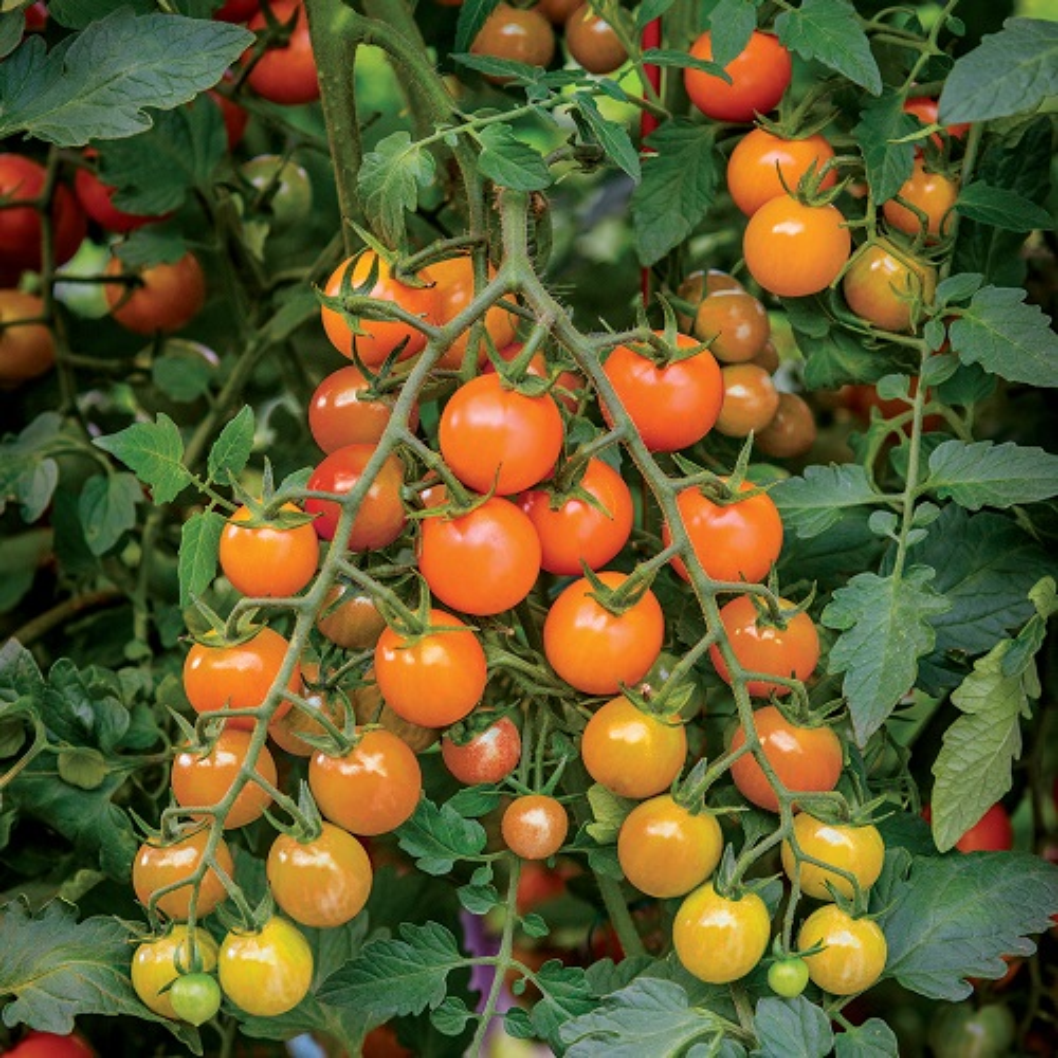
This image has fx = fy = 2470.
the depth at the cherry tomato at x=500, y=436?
0.555 m

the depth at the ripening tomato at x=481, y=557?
0.561 m

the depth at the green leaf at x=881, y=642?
0.594 m

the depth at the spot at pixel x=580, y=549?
0.588 m

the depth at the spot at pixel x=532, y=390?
0.560 m

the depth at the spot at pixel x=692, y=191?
0.687 m

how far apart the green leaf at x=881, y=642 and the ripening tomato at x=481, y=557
0.103 m

